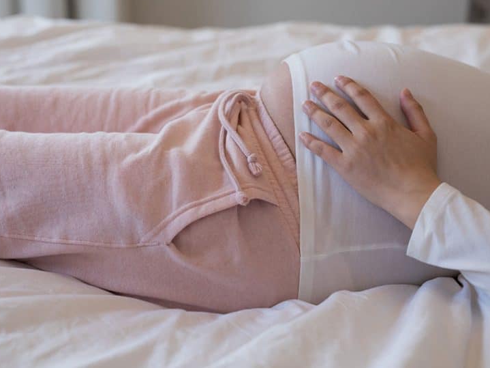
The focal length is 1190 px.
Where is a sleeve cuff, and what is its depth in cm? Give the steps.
Location: (429, 220)
Endpoints: (410, 257), (447, 184)
Span in the image = sqrt((447 - 410)**2 + (257 - 184)**2) = 82 px
Real span ~ 8.4 cm
Distance from the camera = focal length * real span / span in the image = 1190 * 8.4 / 82 = 121.9 cm
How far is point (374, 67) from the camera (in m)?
1.31
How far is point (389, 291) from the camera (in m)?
1.28
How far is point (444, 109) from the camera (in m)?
1.29
